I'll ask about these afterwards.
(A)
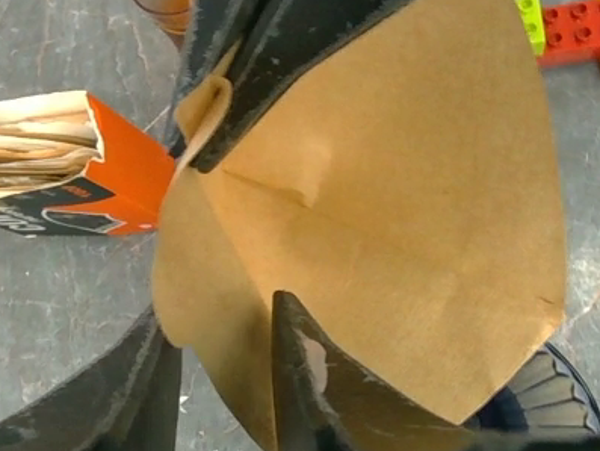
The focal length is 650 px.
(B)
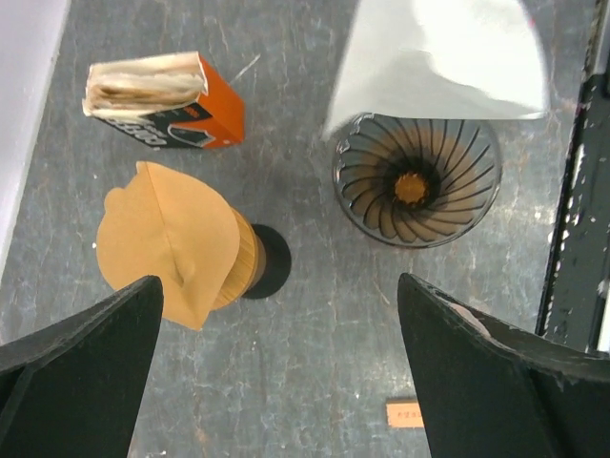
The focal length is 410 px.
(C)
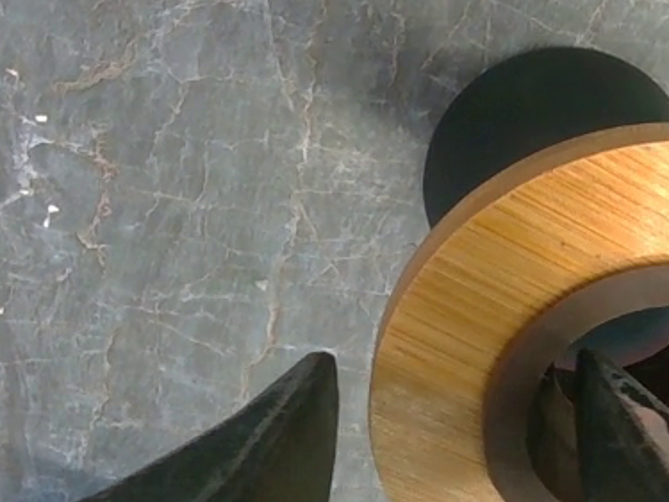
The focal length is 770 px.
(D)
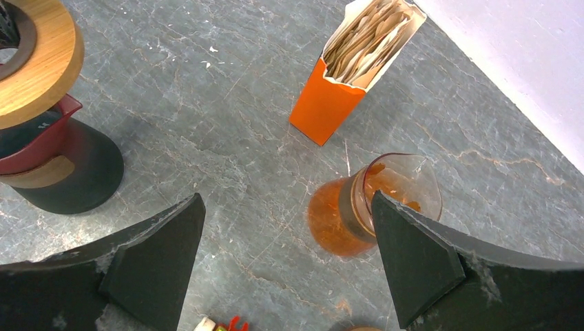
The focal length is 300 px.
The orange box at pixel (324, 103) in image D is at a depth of 30 centimeters.
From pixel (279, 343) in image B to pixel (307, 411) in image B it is 8 centimeters.
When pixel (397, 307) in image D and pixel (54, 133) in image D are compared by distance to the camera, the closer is pixel (397, 307) in image D.
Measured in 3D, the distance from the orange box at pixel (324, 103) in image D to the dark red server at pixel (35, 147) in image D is 23 centimeters.
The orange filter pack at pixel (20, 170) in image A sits 38 centimeters from the camera.
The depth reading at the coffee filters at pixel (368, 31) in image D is 28 centimeters.
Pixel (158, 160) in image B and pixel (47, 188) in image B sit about 19 centimeters from each other.
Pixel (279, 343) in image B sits 49 centimeters from the camera.
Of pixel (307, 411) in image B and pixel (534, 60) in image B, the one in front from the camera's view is pixel (534, 60) in image B.
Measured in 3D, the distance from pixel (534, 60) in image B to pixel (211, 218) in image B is 22 centimeters.
